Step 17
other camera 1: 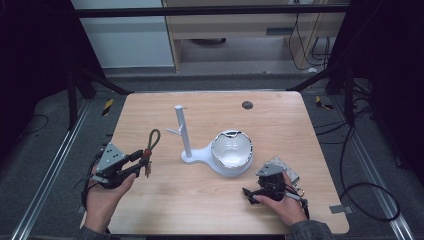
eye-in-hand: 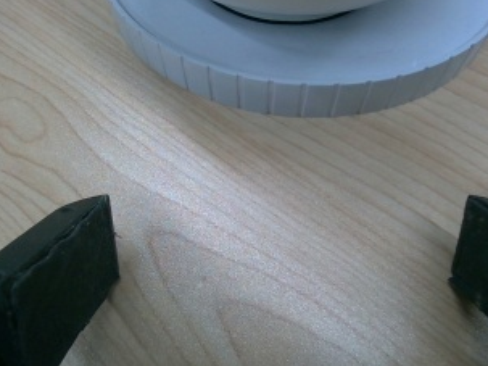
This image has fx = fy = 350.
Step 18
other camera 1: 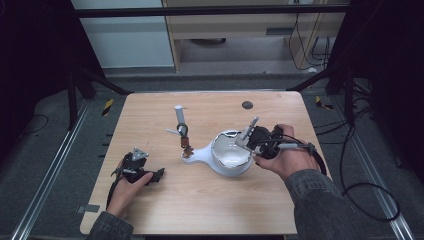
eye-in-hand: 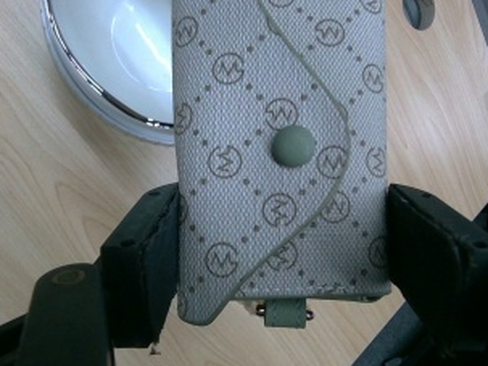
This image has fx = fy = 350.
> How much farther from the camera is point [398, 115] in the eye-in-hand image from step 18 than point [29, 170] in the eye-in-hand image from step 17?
24.1 centimetres.
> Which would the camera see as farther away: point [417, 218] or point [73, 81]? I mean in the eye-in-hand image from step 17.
Point [73, 81].
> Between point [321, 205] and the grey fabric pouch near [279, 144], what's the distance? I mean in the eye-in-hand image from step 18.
1.7 centimetres.
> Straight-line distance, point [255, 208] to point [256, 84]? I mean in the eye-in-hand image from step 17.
3.9 centimetres.
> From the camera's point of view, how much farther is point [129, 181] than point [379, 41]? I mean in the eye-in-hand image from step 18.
16.5 centimetres.
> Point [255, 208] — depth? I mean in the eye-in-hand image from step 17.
10.3 centimetres.
